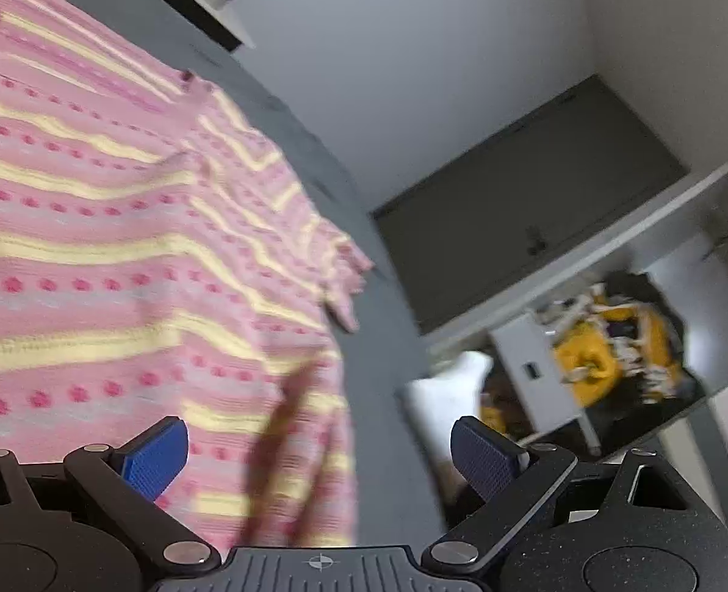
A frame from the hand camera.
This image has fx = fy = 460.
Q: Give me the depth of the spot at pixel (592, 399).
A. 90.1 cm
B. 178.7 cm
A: B
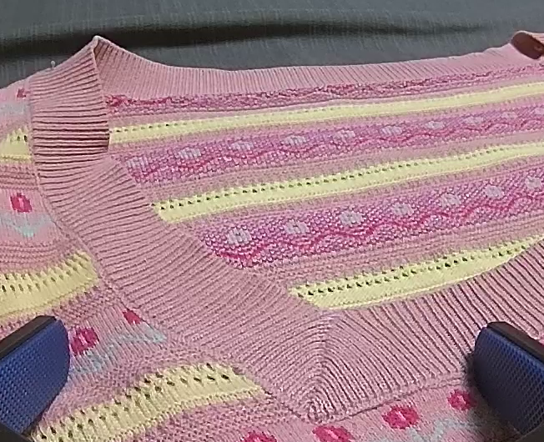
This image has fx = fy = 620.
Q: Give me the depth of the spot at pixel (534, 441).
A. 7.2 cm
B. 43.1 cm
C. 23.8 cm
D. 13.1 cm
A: A
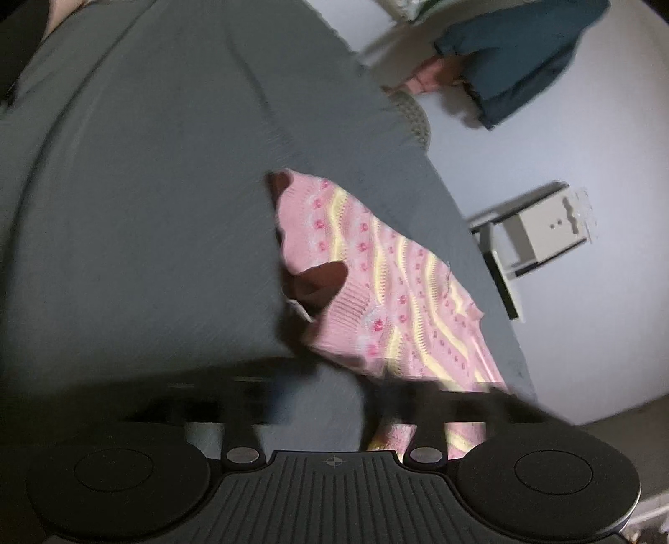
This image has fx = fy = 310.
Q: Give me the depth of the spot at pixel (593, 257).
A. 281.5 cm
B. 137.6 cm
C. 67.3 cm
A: B
